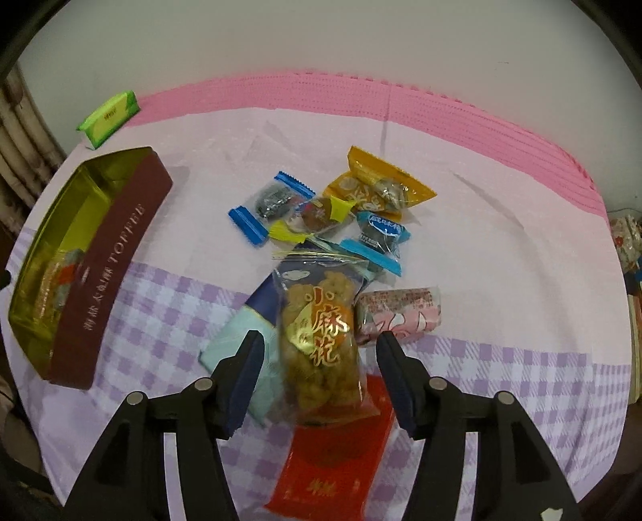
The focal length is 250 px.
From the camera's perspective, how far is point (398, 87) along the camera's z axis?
0.305 metres

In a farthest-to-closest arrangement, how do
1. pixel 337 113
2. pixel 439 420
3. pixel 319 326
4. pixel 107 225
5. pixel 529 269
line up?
pixel 337 113
pixel 529 269
pixel 107 225
pixel 319 326
pixel 439 420

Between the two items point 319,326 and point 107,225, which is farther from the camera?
point 107,225

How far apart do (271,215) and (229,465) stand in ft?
0.594

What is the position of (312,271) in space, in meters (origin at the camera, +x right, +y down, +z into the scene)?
(-0.003, -0.001, 0.142)

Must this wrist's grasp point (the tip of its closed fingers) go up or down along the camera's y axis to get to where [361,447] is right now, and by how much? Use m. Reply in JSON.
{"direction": "down", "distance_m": 0.062}

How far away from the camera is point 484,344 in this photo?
0.479 feet

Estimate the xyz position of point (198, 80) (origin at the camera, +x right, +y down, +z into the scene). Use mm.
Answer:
(-252, -405, 360)

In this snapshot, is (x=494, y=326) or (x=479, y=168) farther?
(x=479, y=168)

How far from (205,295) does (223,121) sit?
0.249 meters

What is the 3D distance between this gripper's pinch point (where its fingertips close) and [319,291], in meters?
0.026

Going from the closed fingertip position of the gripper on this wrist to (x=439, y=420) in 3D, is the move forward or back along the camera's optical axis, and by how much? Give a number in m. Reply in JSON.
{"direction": "back", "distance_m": 0.072}

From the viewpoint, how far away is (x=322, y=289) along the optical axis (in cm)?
13.2

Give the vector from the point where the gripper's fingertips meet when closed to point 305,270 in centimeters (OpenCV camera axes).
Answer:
(-0.8, -3.8, 1.4)

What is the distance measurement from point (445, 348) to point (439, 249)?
79 mm

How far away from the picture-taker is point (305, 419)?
0.382ft

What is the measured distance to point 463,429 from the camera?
5.2 centimetres

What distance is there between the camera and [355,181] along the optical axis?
18.0cm

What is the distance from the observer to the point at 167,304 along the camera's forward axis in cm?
16.4

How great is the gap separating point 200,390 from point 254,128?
0.947 feet

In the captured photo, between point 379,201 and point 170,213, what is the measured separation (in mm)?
189

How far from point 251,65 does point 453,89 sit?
36.2cm

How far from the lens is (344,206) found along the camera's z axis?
6.85 inches

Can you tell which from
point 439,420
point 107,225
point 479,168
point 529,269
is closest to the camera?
point 439,420

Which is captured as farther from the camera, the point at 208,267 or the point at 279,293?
the point at 208,267

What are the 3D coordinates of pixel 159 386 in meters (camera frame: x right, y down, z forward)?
(-0.113, 0.082, 0.137)

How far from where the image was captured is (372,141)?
0.239 meters
